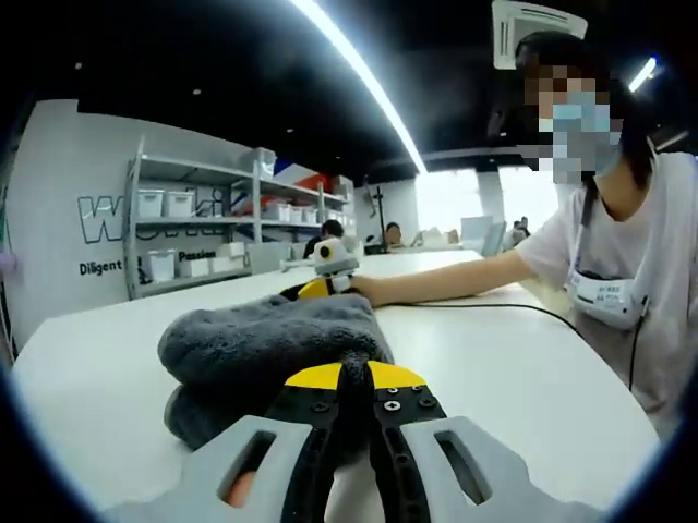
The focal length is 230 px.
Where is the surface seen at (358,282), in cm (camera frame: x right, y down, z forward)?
(0.9, 4.1, 43.7)

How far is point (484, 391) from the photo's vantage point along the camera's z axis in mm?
156

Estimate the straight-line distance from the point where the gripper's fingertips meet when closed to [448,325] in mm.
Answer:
255

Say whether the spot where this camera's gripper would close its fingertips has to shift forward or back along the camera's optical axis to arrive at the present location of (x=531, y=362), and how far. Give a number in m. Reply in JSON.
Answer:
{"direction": "forward", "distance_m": 0.051}

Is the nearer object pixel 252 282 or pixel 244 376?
pixel 244 376

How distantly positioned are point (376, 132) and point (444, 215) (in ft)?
10.175

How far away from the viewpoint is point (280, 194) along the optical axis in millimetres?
3623

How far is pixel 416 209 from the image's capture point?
6088 millimetres

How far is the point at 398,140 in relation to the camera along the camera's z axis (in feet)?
13.432

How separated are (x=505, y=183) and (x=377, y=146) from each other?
11.664 feet

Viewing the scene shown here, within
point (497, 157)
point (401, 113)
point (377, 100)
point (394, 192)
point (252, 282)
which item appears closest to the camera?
point (252, 282)

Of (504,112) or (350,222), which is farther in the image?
(350,222)

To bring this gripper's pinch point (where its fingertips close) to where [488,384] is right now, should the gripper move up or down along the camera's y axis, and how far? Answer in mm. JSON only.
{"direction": "down", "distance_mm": 63}

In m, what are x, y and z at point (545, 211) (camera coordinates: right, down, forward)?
(4.935, -1.264, 4.303)

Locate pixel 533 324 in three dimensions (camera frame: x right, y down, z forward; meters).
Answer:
(0.271, 0.094, 0.260)

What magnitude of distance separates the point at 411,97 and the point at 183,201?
125.89 inches

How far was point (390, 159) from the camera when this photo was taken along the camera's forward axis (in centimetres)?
516.6

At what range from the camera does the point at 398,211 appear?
627.6 cm

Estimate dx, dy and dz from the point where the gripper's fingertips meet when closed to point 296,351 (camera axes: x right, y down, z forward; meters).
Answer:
(-0.037, 0.011, 0.023)

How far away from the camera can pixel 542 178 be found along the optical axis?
4176 mm

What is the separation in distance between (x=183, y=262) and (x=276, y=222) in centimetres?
139.5

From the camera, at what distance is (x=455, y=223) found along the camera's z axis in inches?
223.50

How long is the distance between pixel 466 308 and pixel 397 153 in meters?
5.154

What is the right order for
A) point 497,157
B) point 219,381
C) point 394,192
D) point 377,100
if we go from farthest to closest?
point 394,192
point 497,157
point 377,100
point 219,381

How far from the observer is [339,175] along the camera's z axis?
5.526 m

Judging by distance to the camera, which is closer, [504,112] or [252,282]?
[252,282]

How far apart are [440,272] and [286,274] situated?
2.817ft
